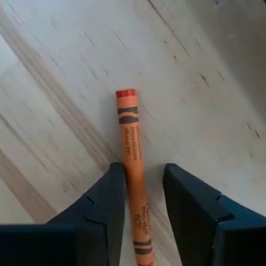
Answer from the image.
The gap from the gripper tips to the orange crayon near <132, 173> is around 0.013 m.
